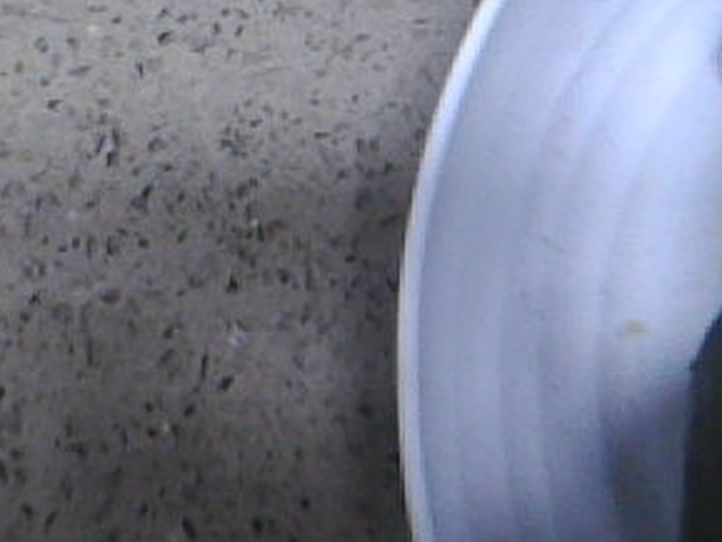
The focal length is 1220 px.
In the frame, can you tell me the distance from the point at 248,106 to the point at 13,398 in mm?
58

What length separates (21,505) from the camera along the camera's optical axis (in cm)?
18.0

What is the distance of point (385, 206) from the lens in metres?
0.192

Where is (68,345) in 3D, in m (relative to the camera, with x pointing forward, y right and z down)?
(0.186, -0.044, 0.011)

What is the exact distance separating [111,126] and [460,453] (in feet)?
0.254

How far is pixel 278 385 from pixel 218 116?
1.74 inches

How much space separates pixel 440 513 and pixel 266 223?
58 millimetres

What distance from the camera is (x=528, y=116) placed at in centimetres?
17.8

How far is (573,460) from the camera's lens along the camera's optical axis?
0.582 feet

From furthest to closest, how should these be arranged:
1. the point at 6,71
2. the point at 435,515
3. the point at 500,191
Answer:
the point at 6,71 → the point at 500,191 → the point at 435,515

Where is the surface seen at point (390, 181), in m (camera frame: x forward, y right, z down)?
(0.193, 0.005, -0.014)

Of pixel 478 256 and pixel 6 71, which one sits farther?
pixel 6 71

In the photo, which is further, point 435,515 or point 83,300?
point 83,300

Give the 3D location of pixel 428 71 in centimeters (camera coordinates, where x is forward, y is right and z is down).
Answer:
(19.8, 1.1, -3.2)

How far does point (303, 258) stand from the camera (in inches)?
7.47

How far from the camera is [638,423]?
18.2 centimetres

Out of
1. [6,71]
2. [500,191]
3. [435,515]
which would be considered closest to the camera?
[435,515]

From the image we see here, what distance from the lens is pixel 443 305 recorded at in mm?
162

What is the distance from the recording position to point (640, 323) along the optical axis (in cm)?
18.6

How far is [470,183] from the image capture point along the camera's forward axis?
168mm

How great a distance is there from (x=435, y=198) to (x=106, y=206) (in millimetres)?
58

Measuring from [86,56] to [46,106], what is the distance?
0.011 meters

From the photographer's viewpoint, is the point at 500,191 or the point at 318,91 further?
the point at 318,91
